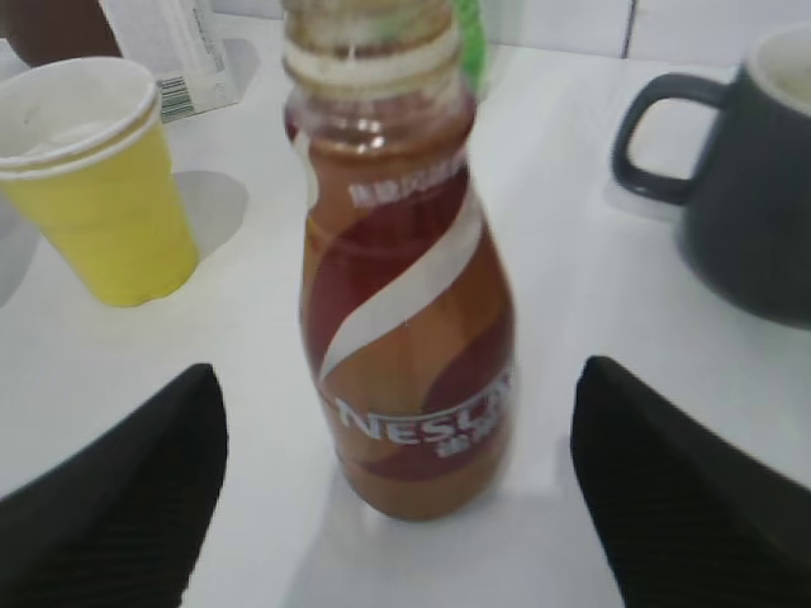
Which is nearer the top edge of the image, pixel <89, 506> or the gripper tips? the gripper tips
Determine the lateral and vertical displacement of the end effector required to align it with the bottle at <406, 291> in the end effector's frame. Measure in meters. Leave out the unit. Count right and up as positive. [0.001, 0.026]
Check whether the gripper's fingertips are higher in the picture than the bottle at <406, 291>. no
